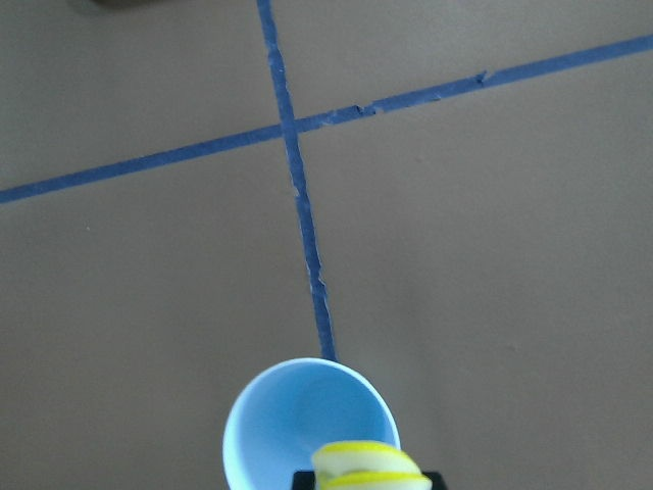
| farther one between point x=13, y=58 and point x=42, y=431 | point x=13, y=58 |
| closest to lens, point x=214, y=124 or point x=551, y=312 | point x=551, y=312 |
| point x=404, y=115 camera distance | 12.1 inches |
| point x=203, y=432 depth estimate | 11.5 inches |
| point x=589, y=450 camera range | 10.3 inches |
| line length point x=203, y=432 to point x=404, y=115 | 9.4 inches |
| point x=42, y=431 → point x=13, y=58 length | 10.8 inches |
